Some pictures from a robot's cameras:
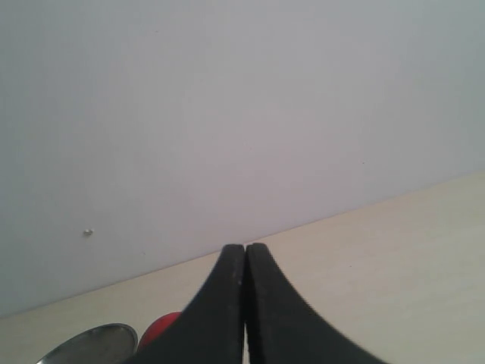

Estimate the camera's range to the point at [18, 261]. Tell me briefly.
0.762 metres from the camera.
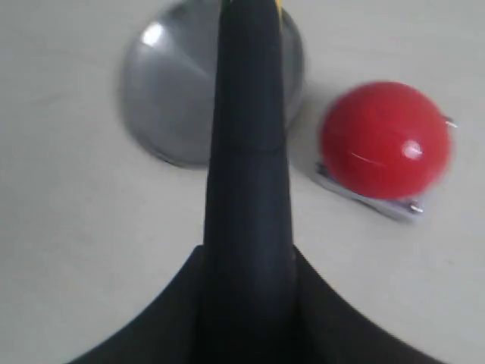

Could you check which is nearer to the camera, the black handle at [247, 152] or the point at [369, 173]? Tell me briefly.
Should be the black handle at [247, 152].
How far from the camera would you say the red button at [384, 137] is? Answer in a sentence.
I'd estimate 0.253 metres.
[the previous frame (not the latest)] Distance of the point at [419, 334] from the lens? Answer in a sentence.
The depth is 0.389 metres.
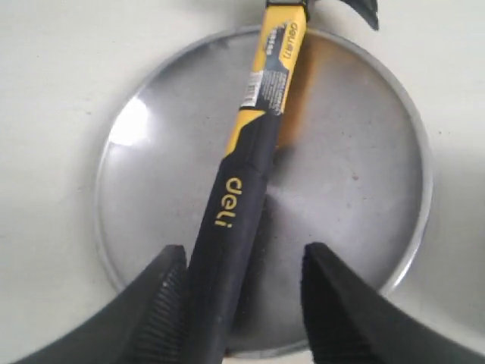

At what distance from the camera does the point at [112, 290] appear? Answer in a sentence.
The camera is 0.247 metres from the point at [112, 290].
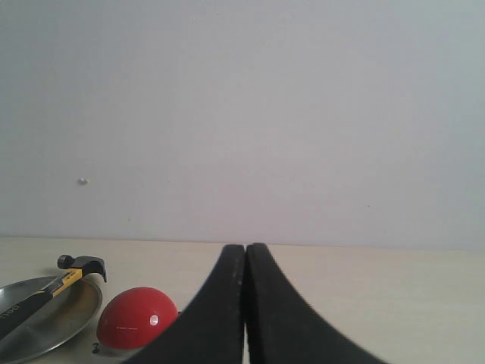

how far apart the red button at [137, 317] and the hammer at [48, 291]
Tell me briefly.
Close to 0.193 metres.
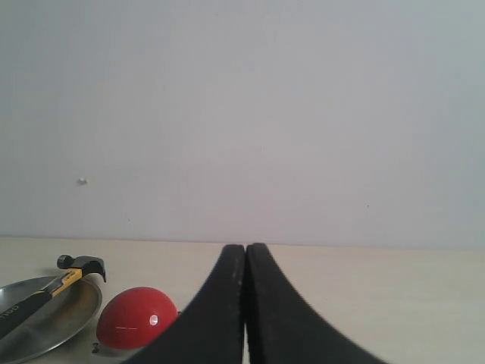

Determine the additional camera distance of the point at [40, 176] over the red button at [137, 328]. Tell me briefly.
Close to 0.333 metres.
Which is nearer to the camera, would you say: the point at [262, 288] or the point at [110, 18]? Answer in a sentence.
The point at [262, 288] is nearer.
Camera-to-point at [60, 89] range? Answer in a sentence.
That's 0.669 metres.
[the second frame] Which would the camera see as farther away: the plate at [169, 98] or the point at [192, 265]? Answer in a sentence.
The plate at [169, 98] lies farther out.
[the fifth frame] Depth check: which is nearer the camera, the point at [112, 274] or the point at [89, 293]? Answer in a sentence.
The nearer one is the point at [89, 293].
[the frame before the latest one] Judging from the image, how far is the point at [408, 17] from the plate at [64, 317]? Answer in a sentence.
I'd say 0.649 metres.
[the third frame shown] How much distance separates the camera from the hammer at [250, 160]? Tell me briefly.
Around 0.206 metres.
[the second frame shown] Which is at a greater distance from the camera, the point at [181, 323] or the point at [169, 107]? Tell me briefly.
Probably the point at [169, 107].
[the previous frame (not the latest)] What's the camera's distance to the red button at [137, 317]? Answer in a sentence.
The depth is 0.408 metres.
